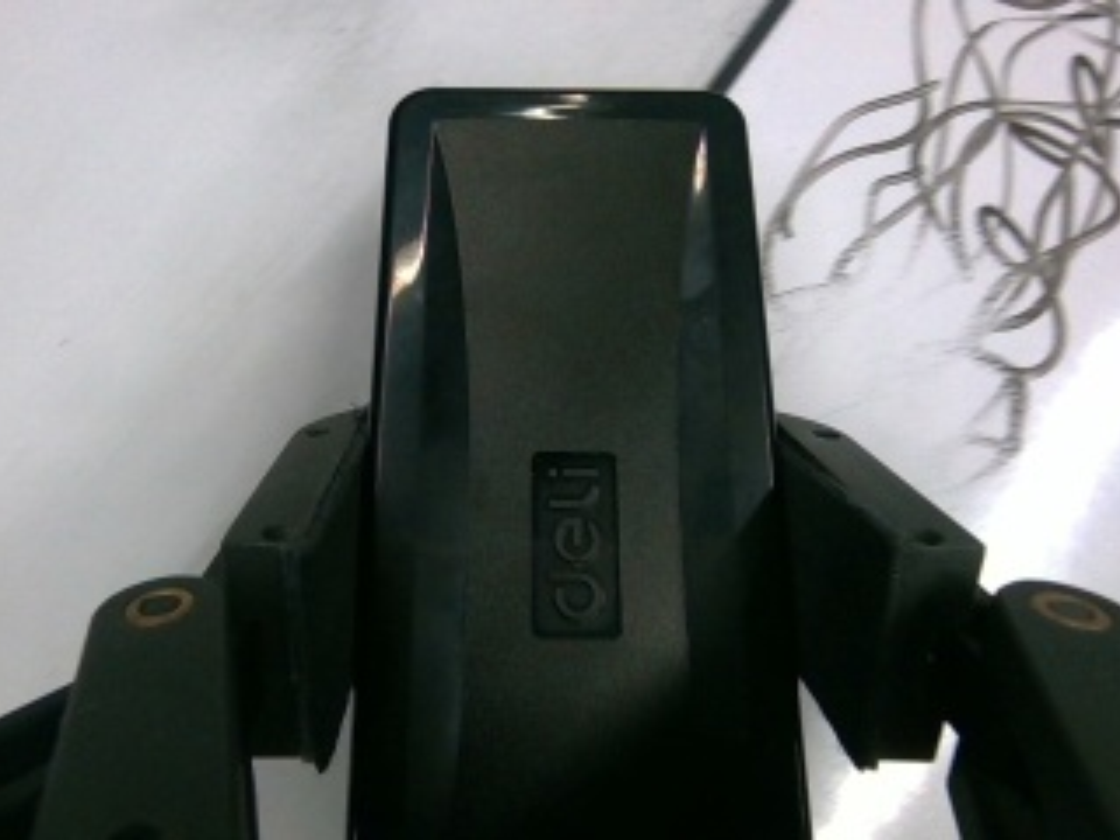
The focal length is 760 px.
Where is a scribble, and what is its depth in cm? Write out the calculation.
Location: (1009, 134)
Opposite edges: (826, 133), (1082, 247)
Size in pixels = √((1082 - 826)² + (247 - 133)²) = 280 px
True size ≈ 4.7 cm
Depth = focal length · true size / size in pixels = 760 · 4.7 / 280 = 12.8 cm
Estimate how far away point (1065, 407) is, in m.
0.122
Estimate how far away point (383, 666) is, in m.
0.077
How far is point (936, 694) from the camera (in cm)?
6.7
